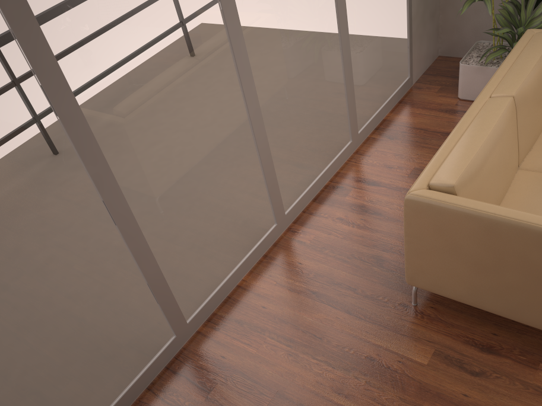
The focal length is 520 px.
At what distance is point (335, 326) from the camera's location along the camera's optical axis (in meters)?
2.90

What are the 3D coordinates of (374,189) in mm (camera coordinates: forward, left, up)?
(3754, -734, 91)

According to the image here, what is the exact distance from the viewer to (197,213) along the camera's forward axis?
2824 mm

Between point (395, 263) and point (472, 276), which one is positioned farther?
point (395, 263)

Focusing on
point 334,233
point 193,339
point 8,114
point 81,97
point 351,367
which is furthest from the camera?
point 334,233

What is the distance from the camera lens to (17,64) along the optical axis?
6.14ft

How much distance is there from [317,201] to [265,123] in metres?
0.88

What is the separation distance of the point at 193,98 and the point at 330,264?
1353 mm

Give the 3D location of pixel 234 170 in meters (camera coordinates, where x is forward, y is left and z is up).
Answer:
(2.99, 0.21, 0.18)

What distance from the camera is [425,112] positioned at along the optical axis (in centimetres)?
439

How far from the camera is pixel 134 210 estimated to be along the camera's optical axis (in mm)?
2457

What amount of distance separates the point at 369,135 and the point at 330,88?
80 centimetres

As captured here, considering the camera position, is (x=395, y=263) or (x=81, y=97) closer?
(x=81, y=97)

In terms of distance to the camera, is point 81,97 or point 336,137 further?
point 336,137

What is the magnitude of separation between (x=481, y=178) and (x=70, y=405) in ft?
7.31

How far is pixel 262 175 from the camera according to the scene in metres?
3.23

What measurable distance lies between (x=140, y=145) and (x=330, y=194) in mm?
1759

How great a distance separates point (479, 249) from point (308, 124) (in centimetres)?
152

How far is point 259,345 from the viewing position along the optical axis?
2.90 meters

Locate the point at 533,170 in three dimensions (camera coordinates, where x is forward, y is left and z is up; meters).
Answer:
(3.00, -1.49, 0.18)

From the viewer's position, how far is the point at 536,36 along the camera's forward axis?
10.8 feet

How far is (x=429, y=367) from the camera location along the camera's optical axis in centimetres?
259

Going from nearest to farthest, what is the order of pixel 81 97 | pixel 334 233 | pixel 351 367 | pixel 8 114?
pixel 8 114 < pixel 81 97 < pixel 351 367 < pixel 334 233
